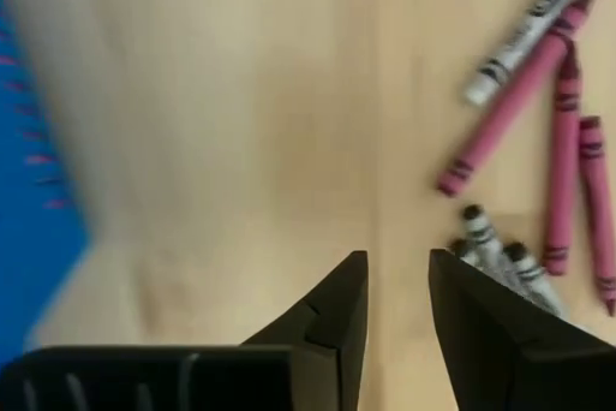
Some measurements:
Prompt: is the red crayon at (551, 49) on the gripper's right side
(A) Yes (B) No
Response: A

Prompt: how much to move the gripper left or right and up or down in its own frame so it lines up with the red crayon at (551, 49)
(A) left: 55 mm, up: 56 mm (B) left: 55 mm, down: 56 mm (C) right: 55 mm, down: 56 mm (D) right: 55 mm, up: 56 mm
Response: D

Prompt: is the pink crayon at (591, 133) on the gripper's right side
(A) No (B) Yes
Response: B

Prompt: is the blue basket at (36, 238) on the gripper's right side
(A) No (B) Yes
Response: A

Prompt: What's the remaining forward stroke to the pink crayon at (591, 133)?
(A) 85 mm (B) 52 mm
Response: B

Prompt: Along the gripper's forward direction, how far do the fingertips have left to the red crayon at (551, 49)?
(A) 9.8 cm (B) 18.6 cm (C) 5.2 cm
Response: C

